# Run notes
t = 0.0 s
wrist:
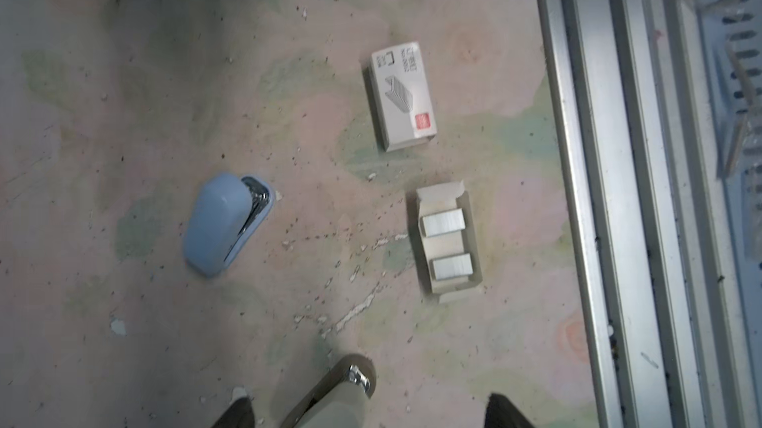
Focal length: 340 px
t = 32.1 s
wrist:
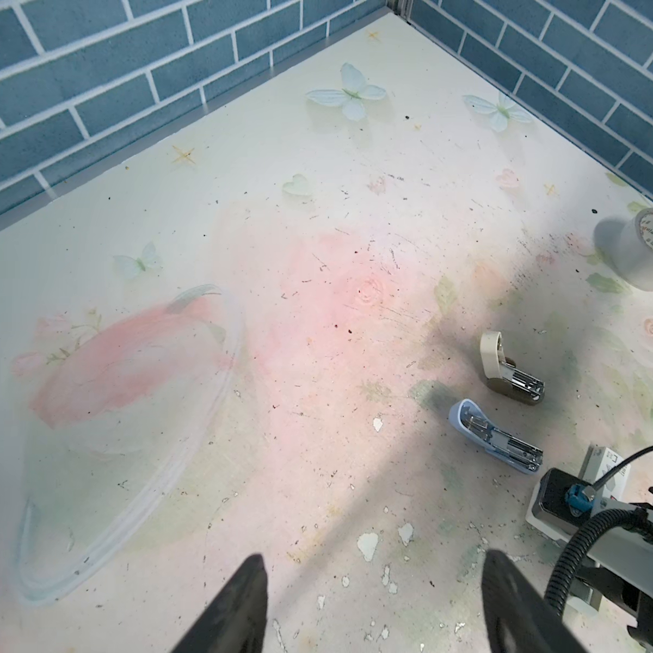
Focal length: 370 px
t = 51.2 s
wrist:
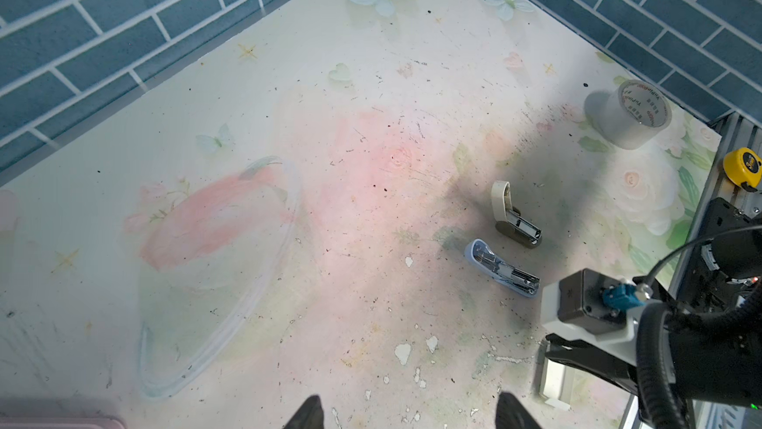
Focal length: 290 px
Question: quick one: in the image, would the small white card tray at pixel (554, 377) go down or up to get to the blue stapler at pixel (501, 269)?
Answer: up

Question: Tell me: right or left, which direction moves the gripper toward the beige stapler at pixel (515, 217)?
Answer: right

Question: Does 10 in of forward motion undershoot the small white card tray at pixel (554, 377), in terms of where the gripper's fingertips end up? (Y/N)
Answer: N

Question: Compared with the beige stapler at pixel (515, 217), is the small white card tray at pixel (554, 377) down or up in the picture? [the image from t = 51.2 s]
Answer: down

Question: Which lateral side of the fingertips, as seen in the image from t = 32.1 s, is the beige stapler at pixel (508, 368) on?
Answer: right

